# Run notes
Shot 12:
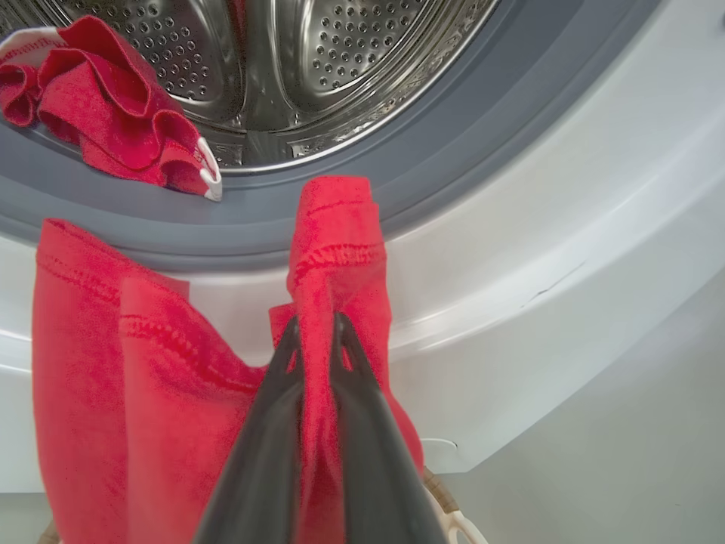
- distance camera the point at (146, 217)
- around 0.157 meters
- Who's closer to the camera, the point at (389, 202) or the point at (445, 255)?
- the point at (389, 202)
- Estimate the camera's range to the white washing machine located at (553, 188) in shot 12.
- around 0.182 meters
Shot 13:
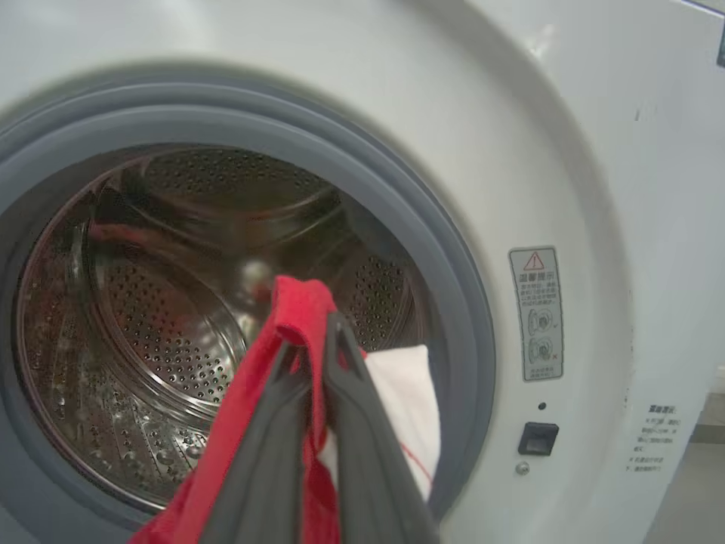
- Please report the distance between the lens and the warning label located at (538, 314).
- around 0.232 meters
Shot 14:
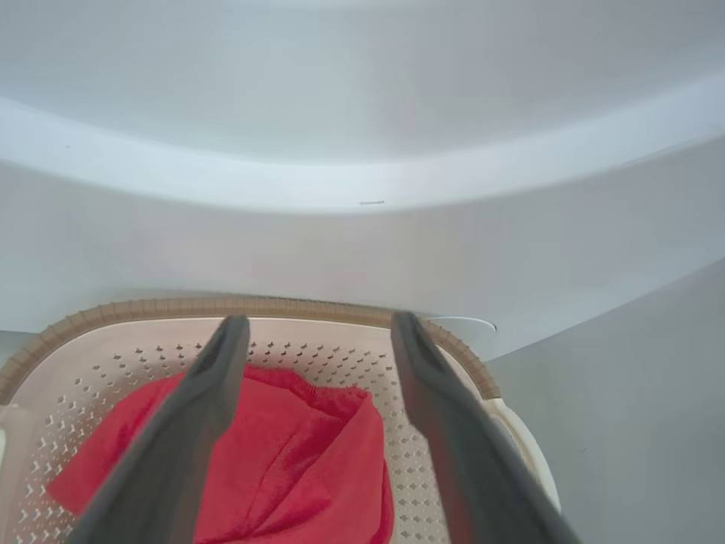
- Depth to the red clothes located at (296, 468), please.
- around 0.212 meters
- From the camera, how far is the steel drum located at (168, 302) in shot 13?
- around 0.529 meters
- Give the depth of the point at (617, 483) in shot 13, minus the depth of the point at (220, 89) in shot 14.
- 0.116 meters
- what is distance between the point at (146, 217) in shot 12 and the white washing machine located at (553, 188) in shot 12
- around 0.188 meters
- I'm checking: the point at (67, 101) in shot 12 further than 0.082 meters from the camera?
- yes
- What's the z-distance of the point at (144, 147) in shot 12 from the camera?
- around 0.180 meters
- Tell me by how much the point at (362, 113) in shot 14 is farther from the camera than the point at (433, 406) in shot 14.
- around 0.068 meters
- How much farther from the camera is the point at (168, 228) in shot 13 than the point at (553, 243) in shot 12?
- 0.294 meters
